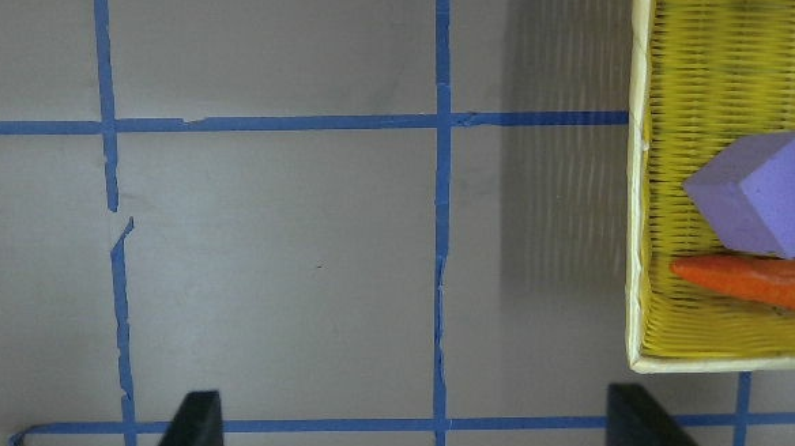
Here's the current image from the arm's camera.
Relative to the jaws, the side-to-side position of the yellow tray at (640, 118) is 15 centimeters right.
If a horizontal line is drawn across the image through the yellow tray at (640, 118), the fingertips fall below it.
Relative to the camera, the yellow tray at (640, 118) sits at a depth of 39 centimeters.
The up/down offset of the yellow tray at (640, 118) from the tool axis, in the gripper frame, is 7 centimeters up.
